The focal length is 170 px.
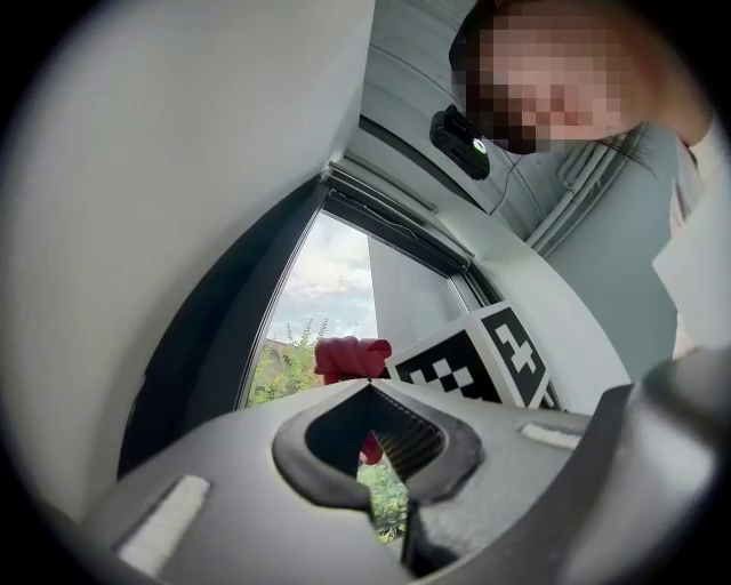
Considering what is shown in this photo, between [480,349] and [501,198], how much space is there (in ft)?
6.63

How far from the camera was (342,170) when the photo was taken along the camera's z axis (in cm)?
47.1

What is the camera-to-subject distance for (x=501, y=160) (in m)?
1.13

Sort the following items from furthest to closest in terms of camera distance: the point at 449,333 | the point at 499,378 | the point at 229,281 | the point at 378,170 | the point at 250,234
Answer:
the point at 378,170 → the point at 250,234 → the point at 229,281 → the point at 449,333 → the point at 499,378

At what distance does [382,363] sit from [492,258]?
75.7 centimetres

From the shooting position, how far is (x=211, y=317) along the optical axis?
99 mm

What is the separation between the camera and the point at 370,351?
20.7 centimetres

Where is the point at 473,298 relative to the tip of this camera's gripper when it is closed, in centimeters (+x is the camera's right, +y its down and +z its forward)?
(42.2, -2.9, 51.8)

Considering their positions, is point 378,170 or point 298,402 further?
point 378,170

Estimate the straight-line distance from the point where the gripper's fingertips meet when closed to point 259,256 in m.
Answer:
0.16

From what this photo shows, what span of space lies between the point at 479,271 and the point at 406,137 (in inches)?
40.58

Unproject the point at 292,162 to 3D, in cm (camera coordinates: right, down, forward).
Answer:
(-9.0, -16.0, 17.3)

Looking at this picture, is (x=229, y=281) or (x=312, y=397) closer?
(x=312, y=397)

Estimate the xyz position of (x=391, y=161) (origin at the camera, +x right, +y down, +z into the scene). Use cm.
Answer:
(16.2, -86.1, 96.5)

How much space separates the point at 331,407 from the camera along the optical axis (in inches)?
2.86

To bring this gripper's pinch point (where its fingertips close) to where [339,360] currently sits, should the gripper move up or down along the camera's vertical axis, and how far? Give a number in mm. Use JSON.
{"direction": "down", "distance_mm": 26}

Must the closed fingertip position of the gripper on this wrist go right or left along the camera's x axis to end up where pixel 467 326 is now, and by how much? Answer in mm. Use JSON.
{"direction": "right", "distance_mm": 41}

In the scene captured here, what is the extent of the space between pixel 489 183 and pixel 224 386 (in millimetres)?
2085

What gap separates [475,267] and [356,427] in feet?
2.69

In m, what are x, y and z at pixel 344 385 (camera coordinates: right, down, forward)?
(-0.013, 0.057, 0.097)

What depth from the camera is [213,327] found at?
9.9cm

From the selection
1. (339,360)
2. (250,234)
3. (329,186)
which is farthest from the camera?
(329,186)

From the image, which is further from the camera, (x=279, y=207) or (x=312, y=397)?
(x=279, y=207)

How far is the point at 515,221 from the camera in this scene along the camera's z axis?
1548 mm

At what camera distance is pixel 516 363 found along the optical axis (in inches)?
2.63

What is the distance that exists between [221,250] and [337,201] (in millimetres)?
464

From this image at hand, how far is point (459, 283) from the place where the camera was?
71.0 cm
